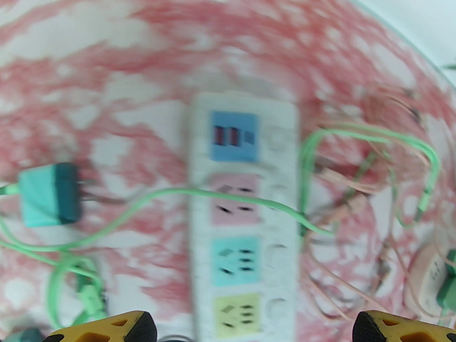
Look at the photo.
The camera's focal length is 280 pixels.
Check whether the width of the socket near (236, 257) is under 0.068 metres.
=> yes
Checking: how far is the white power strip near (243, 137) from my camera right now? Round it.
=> 18 centimetres.
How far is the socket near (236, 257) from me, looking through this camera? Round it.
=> Somewhere near 18 centimetres.
